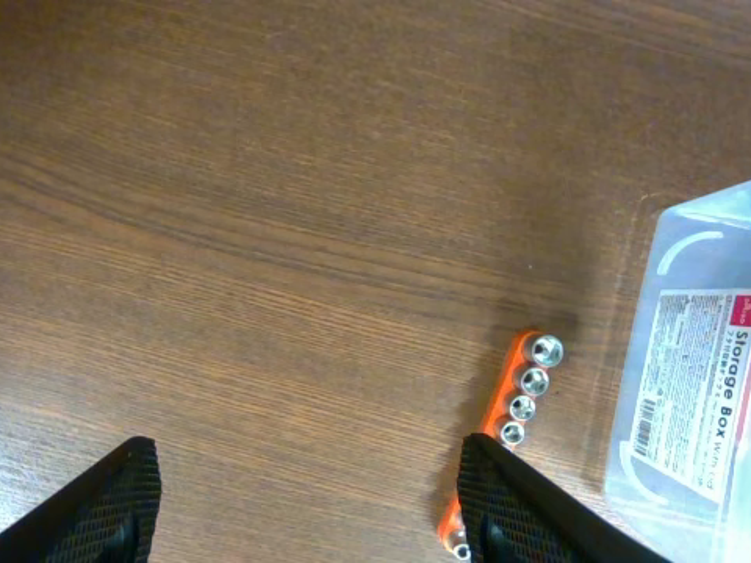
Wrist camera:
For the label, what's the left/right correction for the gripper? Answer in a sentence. Measured left/right from the fingertips, the label sits 17.4 centimeters right.
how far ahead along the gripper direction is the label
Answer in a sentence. For the fingertips to be even with the label, the arm must advance 11.4 centimeters.
